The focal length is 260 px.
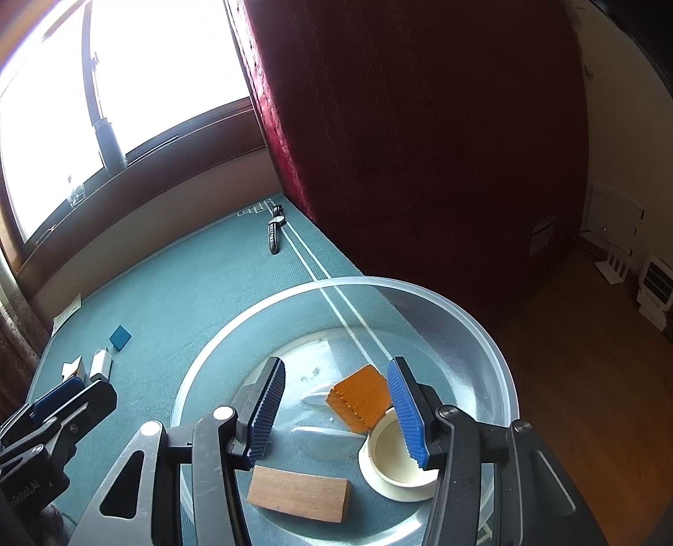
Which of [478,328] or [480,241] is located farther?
[480,241]

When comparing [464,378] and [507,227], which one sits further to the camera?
[507,227]

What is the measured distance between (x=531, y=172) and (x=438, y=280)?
522 mm

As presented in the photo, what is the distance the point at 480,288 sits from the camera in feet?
2.41

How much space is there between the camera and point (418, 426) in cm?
7.3

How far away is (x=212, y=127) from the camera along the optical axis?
477 millimetres

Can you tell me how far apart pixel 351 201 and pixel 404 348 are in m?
0.32

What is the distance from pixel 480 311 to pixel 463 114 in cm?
63.3

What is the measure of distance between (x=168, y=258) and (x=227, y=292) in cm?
27.6

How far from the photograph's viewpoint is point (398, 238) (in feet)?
1.69

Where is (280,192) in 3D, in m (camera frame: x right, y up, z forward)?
(-0.141, 0.250, 0.582)

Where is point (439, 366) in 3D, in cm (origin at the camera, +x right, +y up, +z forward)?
(7.4, -5.1, 17.5)

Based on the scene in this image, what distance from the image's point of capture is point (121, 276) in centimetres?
47.2

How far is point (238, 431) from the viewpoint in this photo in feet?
0.23

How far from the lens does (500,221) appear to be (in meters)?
0.63

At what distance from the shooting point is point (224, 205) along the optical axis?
1.920ft

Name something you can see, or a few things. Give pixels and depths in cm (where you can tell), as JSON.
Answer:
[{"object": "wooden floor", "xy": [589, 357]}, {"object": "orange block", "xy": [360, 397], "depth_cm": 13.6}, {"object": "clear plastic bowl", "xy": [484, 336]}, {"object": "brown wooden block", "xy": [299, 494], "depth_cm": 11.4}, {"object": "white cup", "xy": [398, 458], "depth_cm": 12.1}]

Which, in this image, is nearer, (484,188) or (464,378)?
(464,378)
